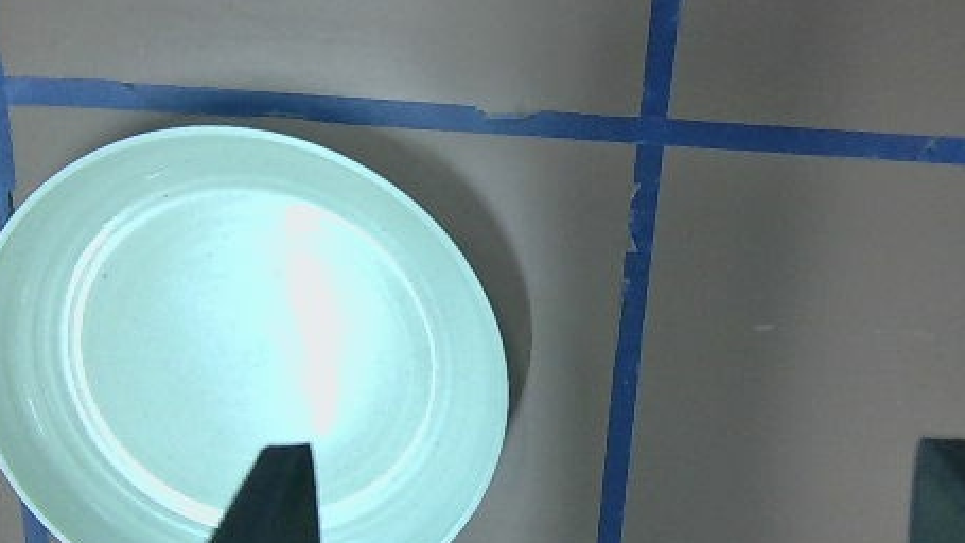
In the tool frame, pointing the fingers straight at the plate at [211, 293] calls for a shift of 14 centimeters left and 3 centimeters down.
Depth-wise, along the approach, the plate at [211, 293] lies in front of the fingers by 21 centimeters.
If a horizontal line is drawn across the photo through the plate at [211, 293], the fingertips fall below it.
